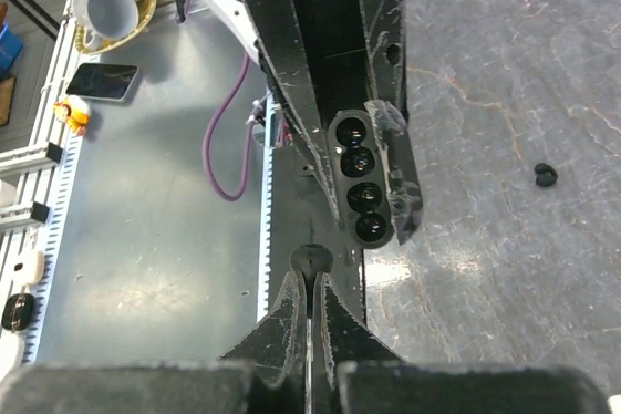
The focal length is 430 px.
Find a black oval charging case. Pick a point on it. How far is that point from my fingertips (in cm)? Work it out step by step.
Where the fingertips would meet: pixel (312, 285), depth ≈ 14.9 cm
Black oval charging case: pixel (18, 311), depth ≈ 60.7 cm
Forward = object depth - fingertip depth = 60.7 - 14.9 = 45.8 cm
Right of the fingertips ≈ -42.3 cm
Down from the fingertips ≈ 10.3 cm
Distance = sqrt(forward^2 + right^2 + down^2) = sqrt(45.8^2 + (-42.3)^2 + 10.3^2) = 63.2 cm
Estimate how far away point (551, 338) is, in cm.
40.9
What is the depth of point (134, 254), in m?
0.600
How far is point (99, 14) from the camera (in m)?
0.700
